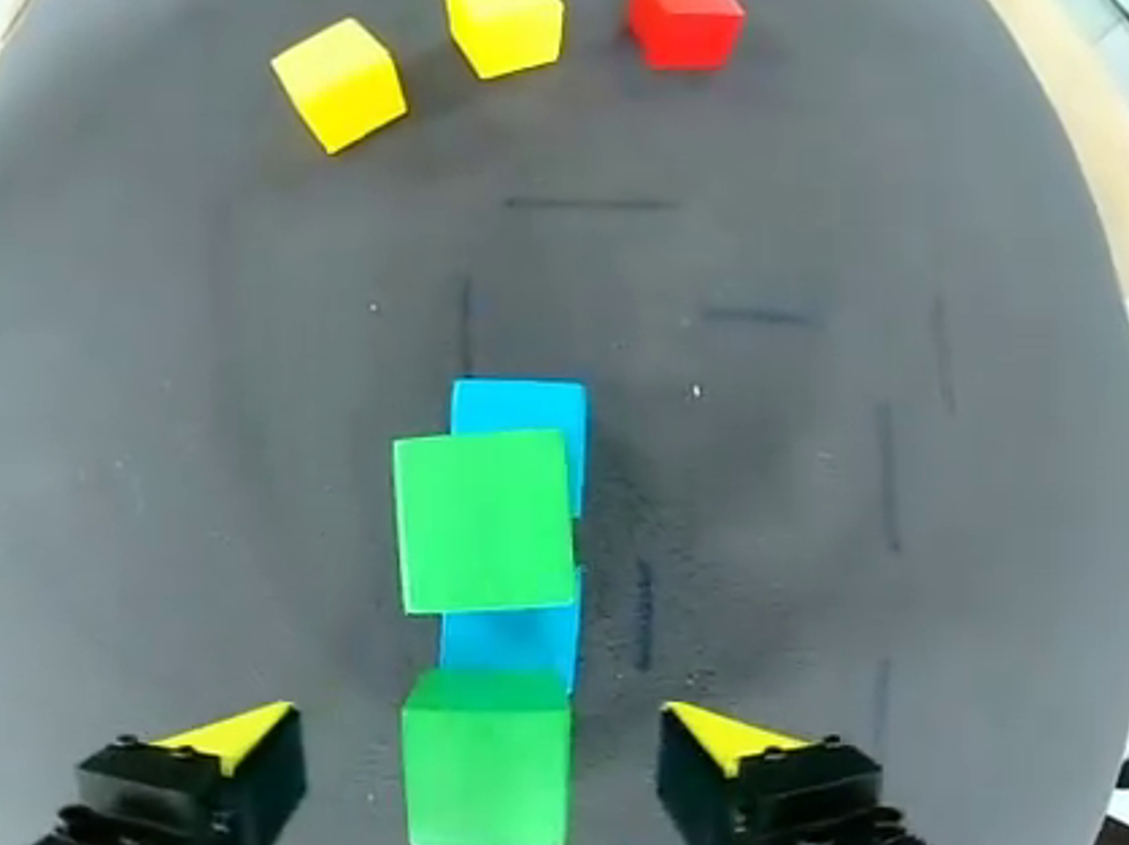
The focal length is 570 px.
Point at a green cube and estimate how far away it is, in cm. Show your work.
Location: (479, 500)
Edges: (397, 527), (572, 516)
Apparent size = sqrt((572 - 397)^2 + (527 - 516)^2) = 175 px
True size ≈ 2.9 cm
Depth = focal length * true size / apparent size = 570 * 2.9 / 175 = 9.4 cm
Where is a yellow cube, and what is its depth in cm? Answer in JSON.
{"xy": [336, 76], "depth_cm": 12.8}
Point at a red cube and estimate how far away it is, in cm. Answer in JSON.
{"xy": [684, 41], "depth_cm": 13.8}
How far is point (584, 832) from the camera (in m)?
0.150
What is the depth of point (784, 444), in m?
0.149
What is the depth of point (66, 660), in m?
0.160
